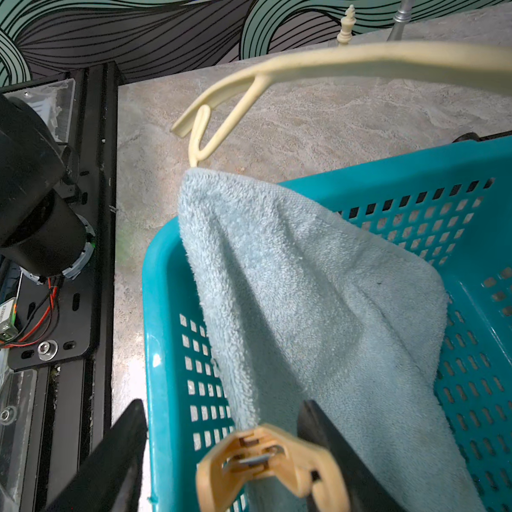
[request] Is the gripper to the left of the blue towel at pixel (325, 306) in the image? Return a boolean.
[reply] true
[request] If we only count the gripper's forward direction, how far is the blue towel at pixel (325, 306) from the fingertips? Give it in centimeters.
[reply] 7.8cm
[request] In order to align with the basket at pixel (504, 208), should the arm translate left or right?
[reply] right
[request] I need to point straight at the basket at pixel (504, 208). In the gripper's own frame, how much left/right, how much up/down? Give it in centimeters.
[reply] right: 19.2cm, up: 2.6cm
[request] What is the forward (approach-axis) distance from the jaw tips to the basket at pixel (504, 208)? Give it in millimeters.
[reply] 126mm
